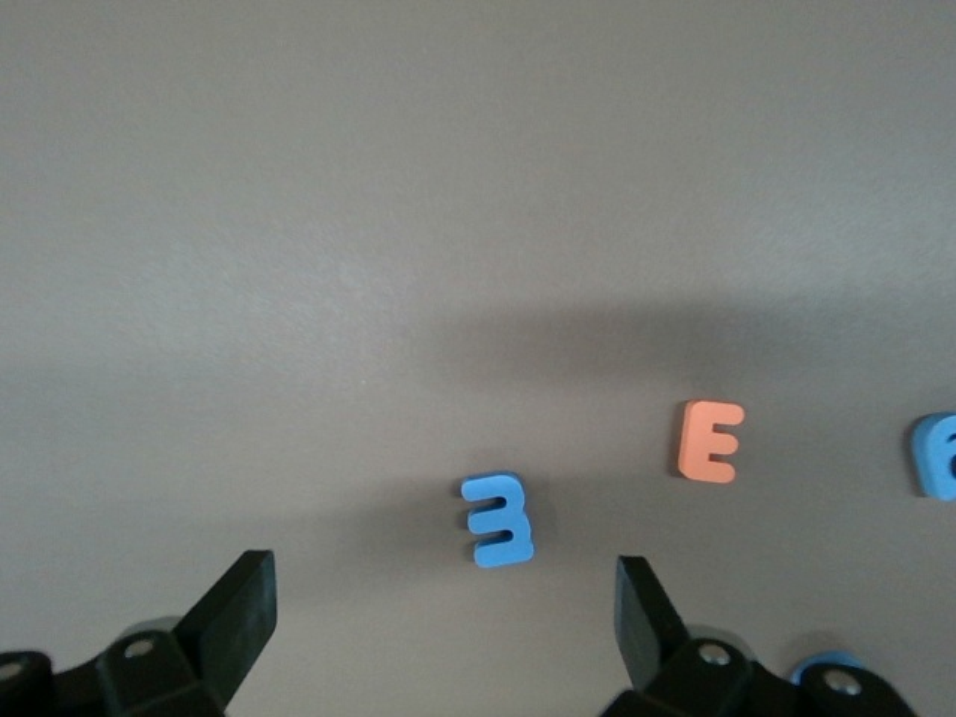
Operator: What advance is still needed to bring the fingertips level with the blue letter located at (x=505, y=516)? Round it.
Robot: The along-axis distance from the fingertips to the blue letter located at (x=505, y=516) works out to 7cm.
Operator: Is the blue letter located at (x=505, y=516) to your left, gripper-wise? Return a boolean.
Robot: false
